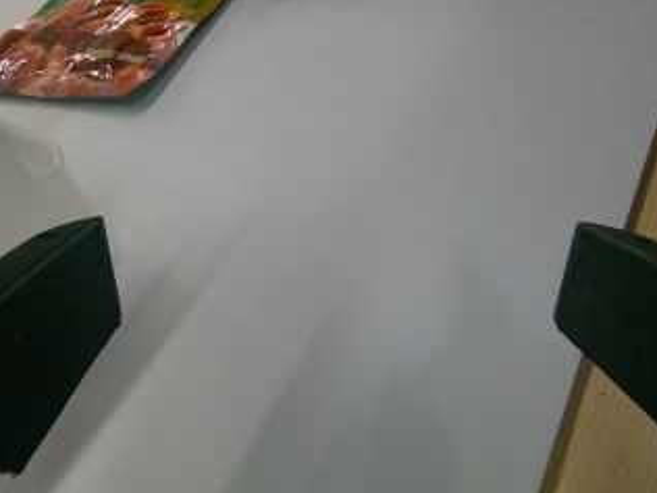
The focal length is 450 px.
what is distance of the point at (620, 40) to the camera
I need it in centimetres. 21.5
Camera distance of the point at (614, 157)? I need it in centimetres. 17.6
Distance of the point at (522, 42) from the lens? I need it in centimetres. 22.7
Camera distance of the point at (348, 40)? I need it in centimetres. 25.4
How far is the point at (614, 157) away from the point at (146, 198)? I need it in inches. 7.6
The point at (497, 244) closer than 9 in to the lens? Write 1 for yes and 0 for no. 1
